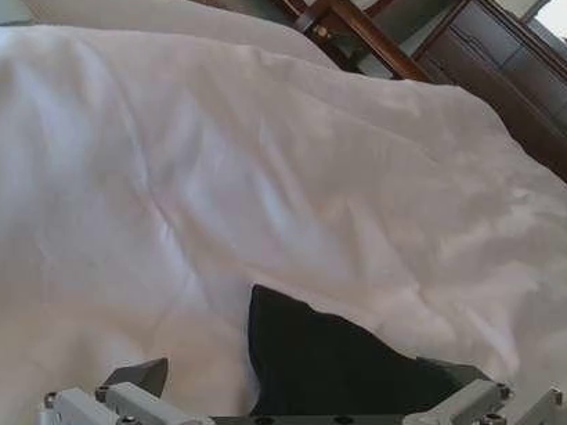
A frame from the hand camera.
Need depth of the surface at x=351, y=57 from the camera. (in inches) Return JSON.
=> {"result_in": 133.0}
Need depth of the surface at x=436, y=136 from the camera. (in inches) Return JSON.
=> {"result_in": 31.3}
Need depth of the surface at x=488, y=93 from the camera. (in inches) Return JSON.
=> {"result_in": 112.1}
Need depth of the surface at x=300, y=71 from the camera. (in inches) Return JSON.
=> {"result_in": 21.0}
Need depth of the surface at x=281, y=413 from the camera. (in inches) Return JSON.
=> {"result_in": 8.8}
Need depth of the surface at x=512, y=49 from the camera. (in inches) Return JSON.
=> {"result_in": 109.1}
